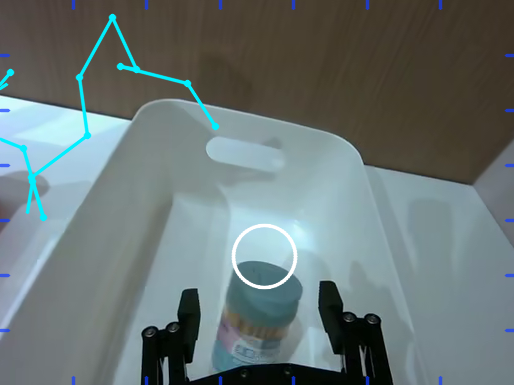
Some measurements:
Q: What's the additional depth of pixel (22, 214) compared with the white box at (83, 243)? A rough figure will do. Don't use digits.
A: One hundred eight millimetres.
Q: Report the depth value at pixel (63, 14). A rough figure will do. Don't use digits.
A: Three hundred sixty-three millimetres.
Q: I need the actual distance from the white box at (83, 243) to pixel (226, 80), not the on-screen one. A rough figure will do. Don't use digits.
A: Two hundred seventy-seven millimetres.
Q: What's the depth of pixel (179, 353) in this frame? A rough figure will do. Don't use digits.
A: One hundred thirty millimetres.
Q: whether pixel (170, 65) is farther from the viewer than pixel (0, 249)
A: Yes.
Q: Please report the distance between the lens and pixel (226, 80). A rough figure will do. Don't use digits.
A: Four hundred thirteen millimetres.
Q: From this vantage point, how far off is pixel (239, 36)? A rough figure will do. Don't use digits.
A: Three hundred seventy-five millimetres.
